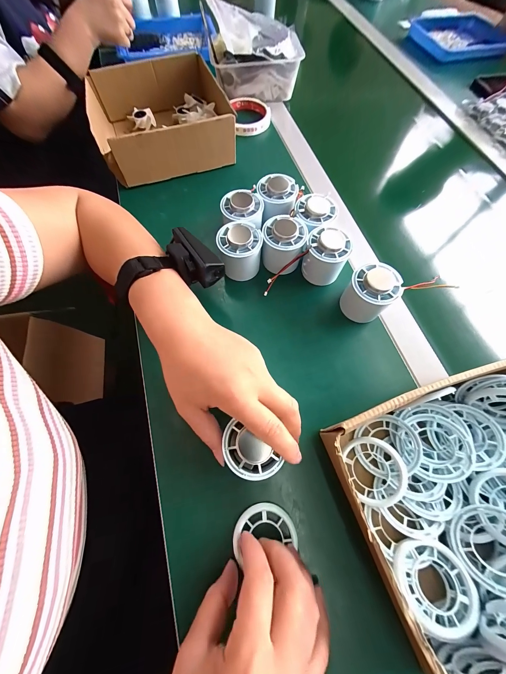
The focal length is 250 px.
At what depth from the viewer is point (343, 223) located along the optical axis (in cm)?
30.6

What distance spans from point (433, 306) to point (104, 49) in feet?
2.578

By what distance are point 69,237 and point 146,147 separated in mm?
216

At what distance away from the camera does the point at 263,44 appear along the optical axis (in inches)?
16.60

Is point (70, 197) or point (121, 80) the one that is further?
point (121, 80)

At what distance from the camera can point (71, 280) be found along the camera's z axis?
2.474ft

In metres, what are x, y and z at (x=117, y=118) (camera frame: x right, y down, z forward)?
(-0.244, -0.394, 0.443)

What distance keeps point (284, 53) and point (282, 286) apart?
454 mm

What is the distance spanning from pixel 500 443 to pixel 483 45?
895 mm

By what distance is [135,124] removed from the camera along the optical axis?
440mm

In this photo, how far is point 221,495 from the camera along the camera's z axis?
246mm

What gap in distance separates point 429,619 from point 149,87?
731 millimetres

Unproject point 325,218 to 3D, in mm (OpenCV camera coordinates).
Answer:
(90, -148, 307)

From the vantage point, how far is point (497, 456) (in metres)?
0.216

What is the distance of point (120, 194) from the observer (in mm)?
391

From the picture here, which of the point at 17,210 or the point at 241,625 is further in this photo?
the point at 17,210

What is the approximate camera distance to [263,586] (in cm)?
16.8

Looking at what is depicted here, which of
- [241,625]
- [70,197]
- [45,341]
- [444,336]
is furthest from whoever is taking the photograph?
[45,341]

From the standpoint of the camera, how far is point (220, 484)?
25.1 cm

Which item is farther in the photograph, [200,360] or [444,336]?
[444,336]

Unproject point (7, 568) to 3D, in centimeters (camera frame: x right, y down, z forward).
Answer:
(-15.5, 14.7, 15.6)

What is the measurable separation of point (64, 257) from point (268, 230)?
0.242 meters

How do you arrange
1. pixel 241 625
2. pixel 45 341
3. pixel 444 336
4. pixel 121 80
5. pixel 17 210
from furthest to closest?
pixel 45 341, pixel 121 80, pixel 444 336, pixel 17 210, pixel 241 625
